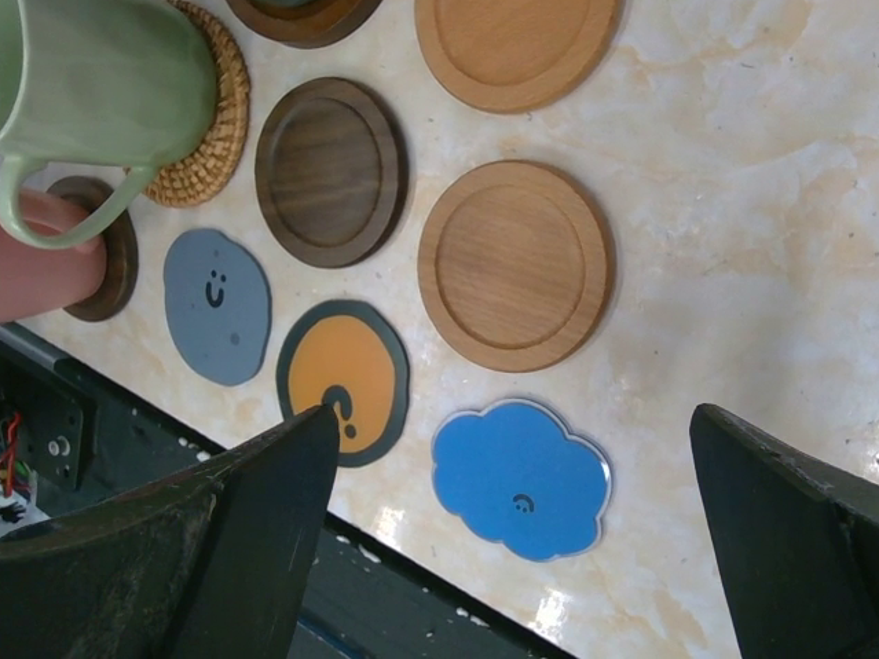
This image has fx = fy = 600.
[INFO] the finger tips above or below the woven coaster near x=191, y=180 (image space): below
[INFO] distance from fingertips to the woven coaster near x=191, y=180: 27 cm
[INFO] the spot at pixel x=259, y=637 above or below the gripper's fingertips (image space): below
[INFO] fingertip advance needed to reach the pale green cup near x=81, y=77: 16 cm
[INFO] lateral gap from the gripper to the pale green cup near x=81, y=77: 18 cm left
